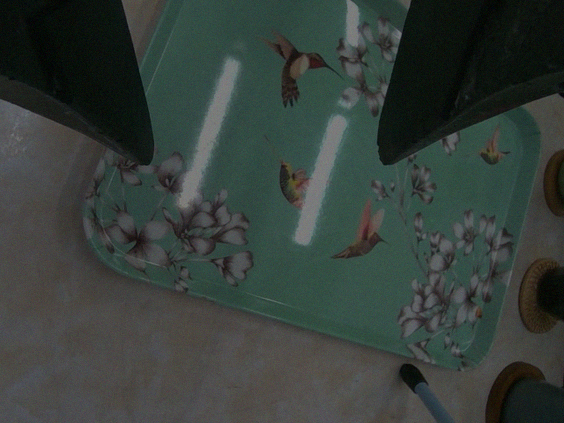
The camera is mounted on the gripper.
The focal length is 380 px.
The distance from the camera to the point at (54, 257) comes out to 24.4 cm.
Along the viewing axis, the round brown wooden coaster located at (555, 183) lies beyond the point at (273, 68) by 20.5 cm.
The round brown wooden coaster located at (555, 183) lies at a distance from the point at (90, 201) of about 55.7 cm.
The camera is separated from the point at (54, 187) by 24.2 cm.
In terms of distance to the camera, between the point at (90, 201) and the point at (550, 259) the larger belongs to the point at (550, 259).
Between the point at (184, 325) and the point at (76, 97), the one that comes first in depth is the point at (76, 97).
